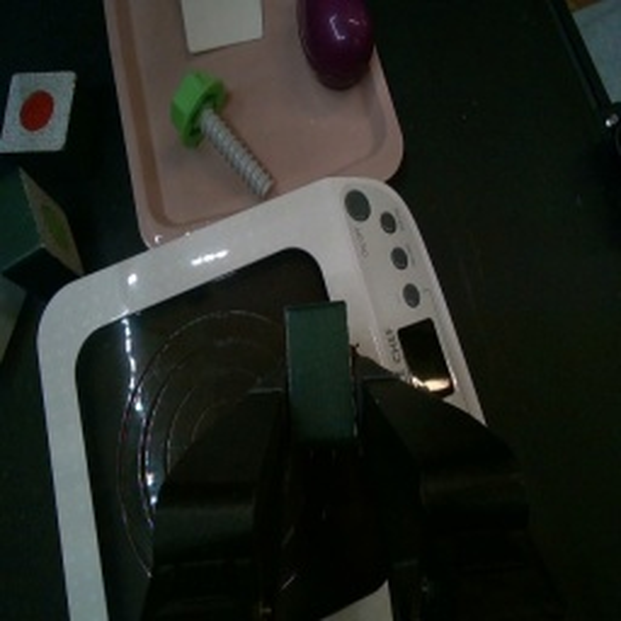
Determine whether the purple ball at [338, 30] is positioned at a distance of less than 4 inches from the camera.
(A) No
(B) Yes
A
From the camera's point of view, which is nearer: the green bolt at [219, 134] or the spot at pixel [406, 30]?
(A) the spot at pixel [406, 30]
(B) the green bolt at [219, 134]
B
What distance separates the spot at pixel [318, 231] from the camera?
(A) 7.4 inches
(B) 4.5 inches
A
